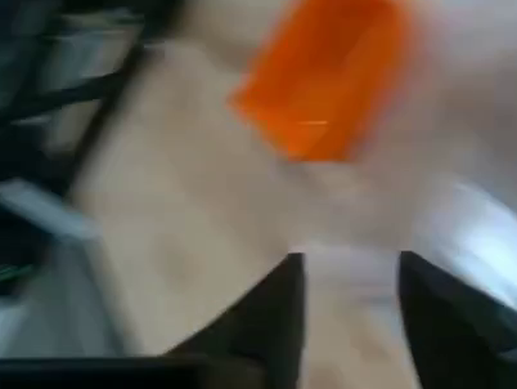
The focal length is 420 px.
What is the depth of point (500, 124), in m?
0.318
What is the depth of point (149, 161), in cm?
58.6
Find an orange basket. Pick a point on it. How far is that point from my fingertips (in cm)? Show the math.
Where the fingertips would meet: at (357, 269), depth ≈ 10.9 cm
Orange basket: at (328, 65), depth ≈ 41.6 cm
Ahead = object depth - fingertip depth = 41.6 - 10.9 = 30.7 cm
Right of the fingertips ≈ 0.1 cm
Down from the fingertips ≈ -15.1 cm
Distance = sqrt(ahead^2 + right^2 + down^2) = sqrt(30.7^2 + 0.1^2 + (-15.1)^2) = 34.2 cm
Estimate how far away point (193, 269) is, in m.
0.487
